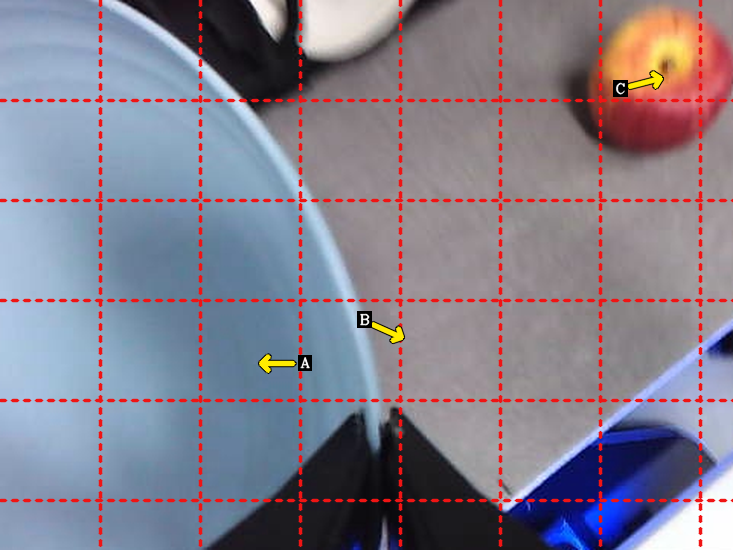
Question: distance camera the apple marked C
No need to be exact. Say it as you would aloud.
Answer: three hundred fifty-seven millimetres

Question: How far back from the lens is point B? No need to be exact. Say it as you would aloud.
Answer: three hundred eighty millimetres

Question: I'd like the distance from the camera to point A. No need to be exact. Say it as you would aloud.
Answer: one hundred seventy-one millimetres

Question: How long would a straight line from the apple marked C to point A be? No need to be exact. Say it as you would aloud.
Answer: two hundred eighty-five millimetres

